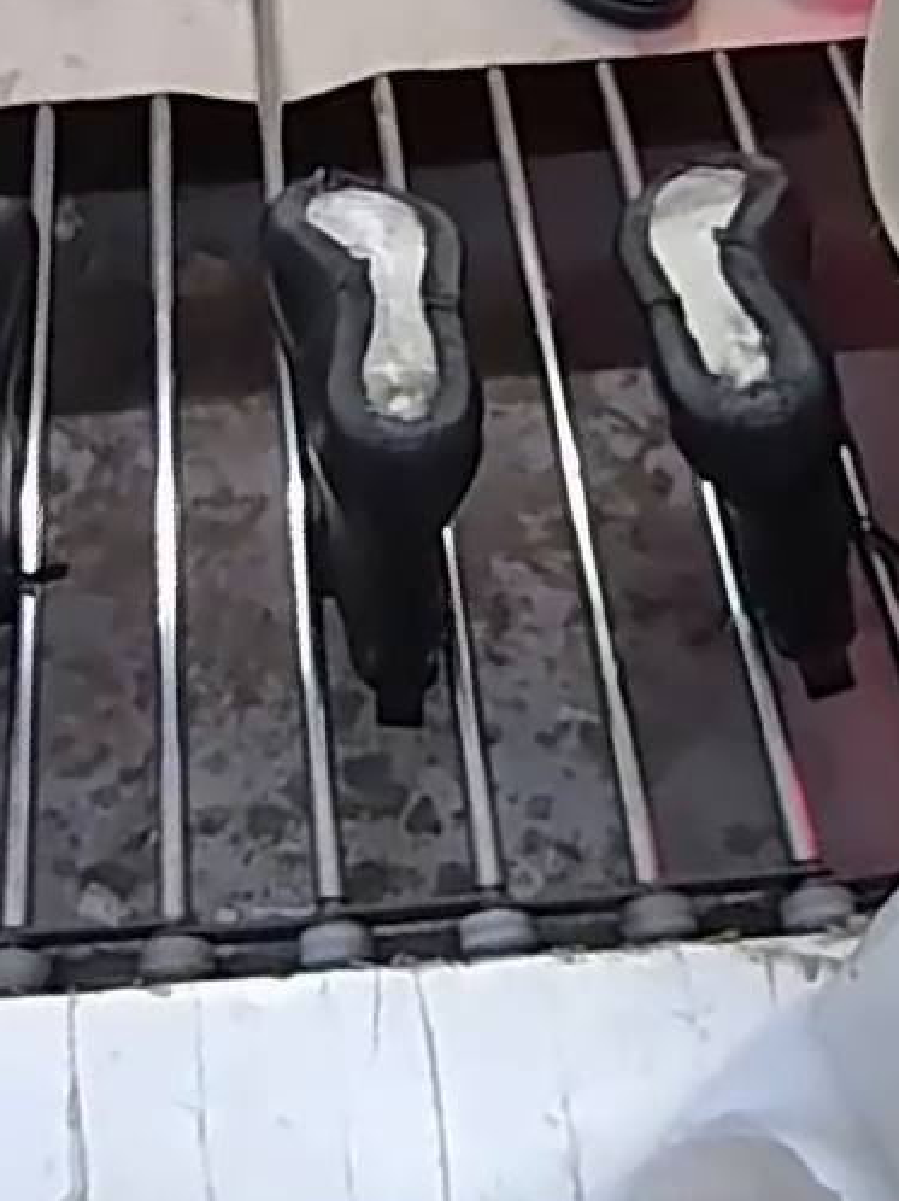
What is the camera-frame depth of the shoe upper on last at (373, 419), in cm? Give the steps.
Edges: (334, 175), (415, 726)
Physical size across the line of sight ~ 22.6 cm
Apparent size = sqrt((415 - 334)**2 + (726 - 175)**2) = 557 px
Focal length ~ 1600 px
Distance from the camera = focal length * physical size / apparent size = 1600 * 22.6 / 557 = 64.9 cm
